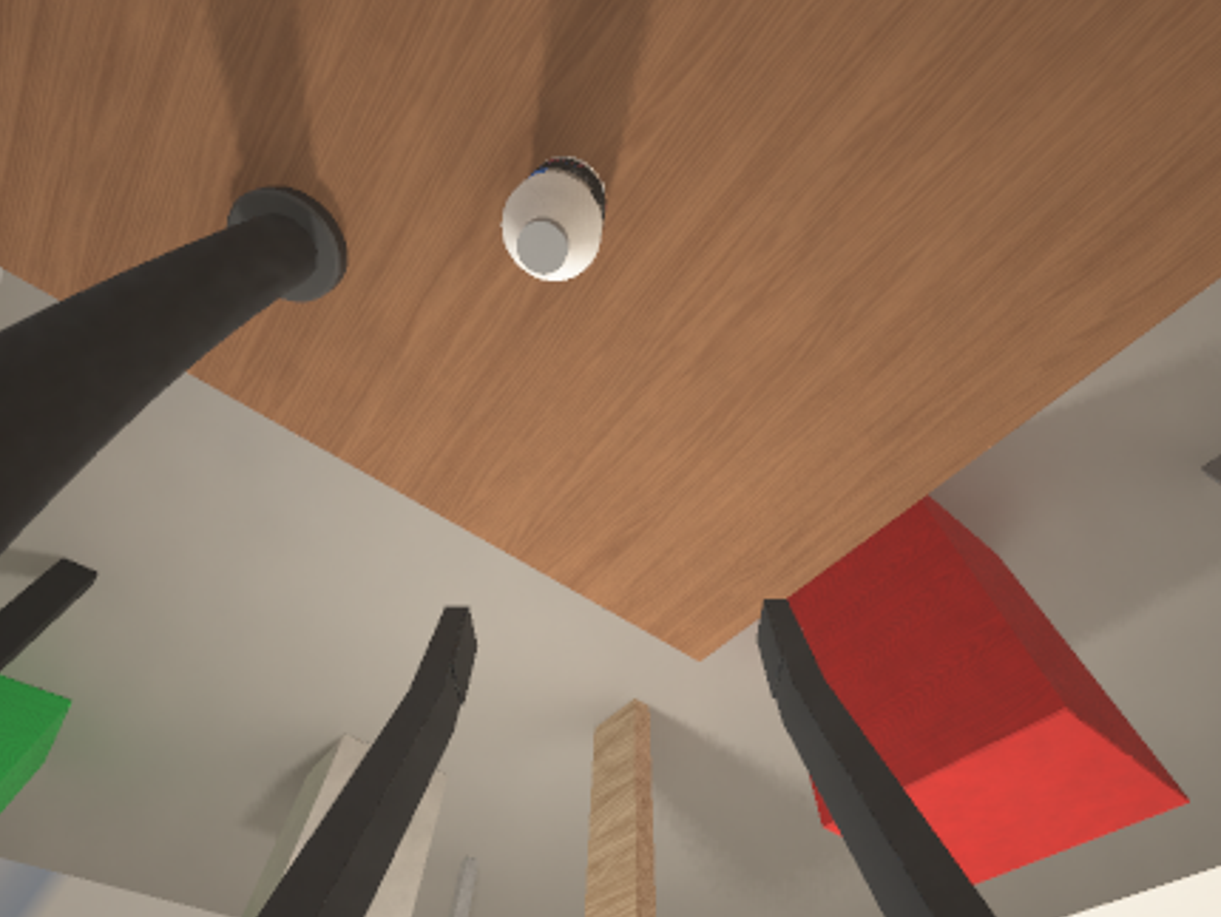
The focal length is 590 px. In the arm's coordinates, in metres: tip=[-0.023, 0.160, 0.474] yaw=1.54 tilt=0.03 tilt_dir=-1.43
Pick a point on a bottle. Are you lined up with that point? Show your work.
Bottle: at (560, 208)
Where the gripper would land: (625, 229)
Offset right in the picture: about -0.039 m
Offset up in the picture: about 0.039 m
Picture right, in the arm's axes = (cos(yaw), sin(yaw)) = (cos(1.54), sin(1.54)) = (0.031, 1.000)
Picture up, in the arm's axes = (-sin(yaw), cos(yaw)) = (-1.000, 0.031)
Move = offset right * picture right + offset up * picture up = -0.039 * (0.031, 1.000) + 0.039 * (-1.000, 0.031) = (-0.040, -0.038) m
Goal = tip + move = (-0.023, 0.160) + (-0.040, -0.038) = (-0.063, 0.122) m
Length of the move = sqrt((-0.040)^2 + (-0.038)^2) = 0.055 m
Lined up (within 0.02 m)? 0.055 >= 0.02, so no
